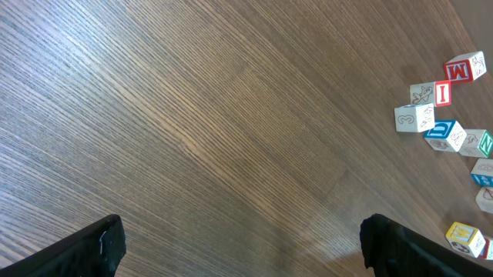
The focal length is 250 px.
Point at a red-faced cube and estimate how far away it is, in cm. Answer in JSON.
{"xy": [464, 68], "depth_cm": 32.3}
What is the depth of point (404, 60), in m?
0.316
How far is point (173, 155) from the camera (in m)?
0.217
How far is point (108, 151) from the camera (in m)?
0.198
